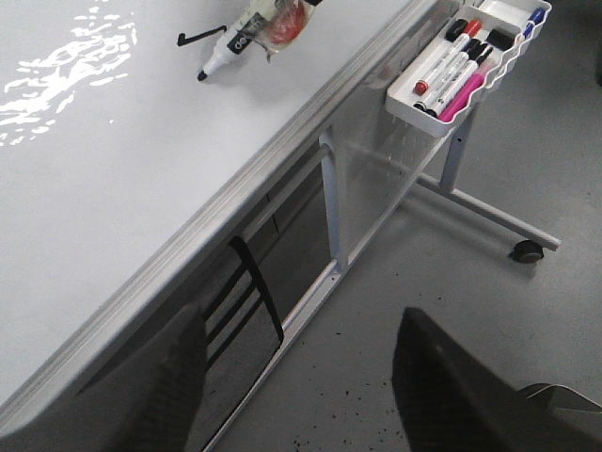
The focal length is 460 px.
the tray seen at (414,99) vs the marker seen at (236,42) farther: the tray
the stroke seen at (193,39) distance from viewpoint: 287 mm
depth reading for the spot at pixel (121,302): 275 mm
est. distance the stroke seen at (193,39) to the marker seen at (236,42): 27 mm
